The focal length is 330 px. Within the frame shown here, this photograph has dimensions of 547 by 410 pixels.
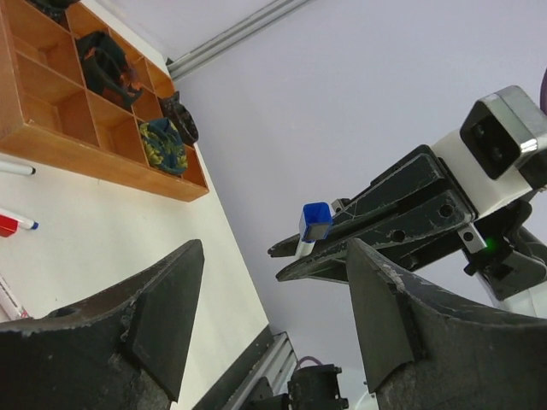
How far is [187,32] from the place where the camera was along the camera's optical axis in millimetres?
795

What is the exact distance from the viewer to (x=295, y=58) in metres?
0.811

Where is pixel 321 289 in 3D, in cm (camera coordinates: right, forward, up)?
(10.0, 77.7, -20.0)

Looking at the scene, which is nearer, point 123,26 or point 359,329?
point 359,329

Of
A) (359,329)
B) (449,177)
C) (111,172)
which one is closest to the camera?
(359,329)

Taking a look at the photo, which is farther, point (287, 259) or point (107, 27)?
point (287, 259)

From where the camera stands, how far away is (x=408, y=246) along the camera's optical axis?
22.2 cm

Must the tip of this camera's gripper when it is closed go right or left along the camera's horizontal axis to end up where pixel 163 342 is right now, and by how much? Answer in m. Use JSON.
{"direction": "left", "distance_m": 0.031}

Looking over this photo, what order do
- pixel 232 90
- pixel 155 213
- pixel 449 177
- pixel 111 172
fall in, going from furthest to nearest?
pixel 232 90
pixel 155 213
pixel 111 172
pixel 449 177

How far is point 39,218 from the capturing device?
319mm

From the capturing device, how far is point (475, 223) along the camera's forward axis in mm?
297

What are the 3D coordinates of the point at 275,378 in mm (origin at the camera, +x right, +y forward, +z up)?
(-6, 628, -331)

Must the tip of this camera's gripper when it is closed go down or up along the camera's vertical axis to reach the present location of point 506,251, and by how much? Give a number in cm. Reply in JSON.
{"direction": "down", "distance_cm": 2.1}

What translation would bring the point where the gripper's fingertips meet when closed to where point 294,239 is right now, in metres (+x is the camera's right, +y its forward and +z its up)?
(0.013, 0.067, -0.004)

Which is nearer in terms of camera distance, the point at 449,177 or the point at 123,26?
the point at 449,177

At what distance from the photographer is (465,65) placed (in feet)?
2.356

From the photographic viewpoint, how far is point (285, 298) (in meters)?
0.796

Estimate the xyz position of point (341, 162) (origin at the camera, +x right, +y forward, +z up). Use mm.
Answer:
(146, 776, 97)

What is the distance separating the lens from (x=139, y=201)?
0.483 meters

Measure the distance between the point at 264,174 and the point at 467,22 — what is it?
1.845ft

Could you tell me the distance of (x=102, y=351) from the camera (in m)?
0.064

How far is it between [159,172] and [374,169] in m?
0.483

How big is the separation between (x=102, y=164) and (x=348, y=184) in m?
0.527

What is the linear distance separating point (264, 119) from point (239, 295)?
0.426 m

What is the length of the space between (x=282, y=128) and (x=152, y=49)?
356 millimetres

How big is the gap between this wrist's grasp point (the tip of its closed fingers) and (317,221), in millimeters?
26

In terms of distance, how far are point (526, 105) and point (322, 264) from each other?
149mm
